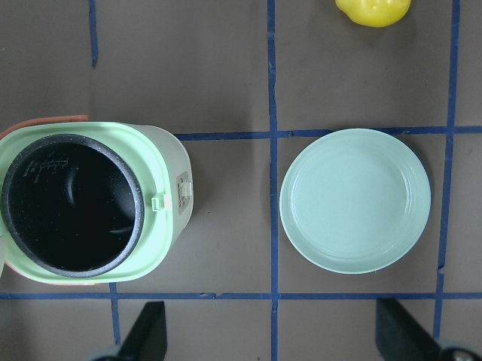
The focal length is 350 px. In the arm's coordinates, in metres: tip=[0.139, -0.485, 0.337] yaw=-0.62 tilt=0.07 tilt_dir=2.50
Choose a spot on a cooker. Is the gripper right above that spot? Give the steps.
Cooker: pixel (169, 162)
Where the gripper would land: (267, 199)
Offset right in the image ≈ -0.102 m
Offset up in the image ≈ 0.060 m
Image right, in the arm's axes = (cos(yaw), sin(yaw)) = (cos(-0.62), sin(-0.62)) = (0.814, -0.581)
Image up, in the arm's axes = (-sin(yaw), cos(yaw)) = (0.581, 0.814)
Move = offset right * image right + offset up * image up = -0.102 * (0.814, -0.581) + 0.060 * (0.581, 0.814) = (-0.048, 0.108) m
Target = tip + move = (0.139, -0.485) + (-0.048, 0.108) = (0.091, -0.377) m
Distance to move = sqrt((-0.048)^2 + 0.108^2) = 0.118 m
Lined up (within 0.02 m)? 0.118 >= 0.02, so no
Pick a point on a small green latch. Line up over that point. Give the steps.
Small green latch: pixel (157, 201)
Where the gripper would land: (267, 199)
Offset right in the image ≈ -0.104 m
Offset up in the image ≈ 0.024 m
Image right, in the arm's axes = (cos(yaw), sin(yaw)) = (cos(-0.62), sin(-0.62)) = (0.814, -0.581)
Image up, in the arm's axes = (-sin(yaw), cos(yaw)) = (0.581, 0.814)
Move = offset right * image right + offset up * image up = -0.104 * (0.814, -0.581) + 0.024 * (0.581, 0.814) = (-0.071, 0.080) m
Target = tip + move = (0.139, -0.485) + (-0.071, 0.080) = (0.068, -0.405) m
Distance to move = sqrt((-0.071)^2 + 0.080^2) = 0.107 m
Lined up before the move (within 0.02 m)? 0.107 >= 0.02, so no
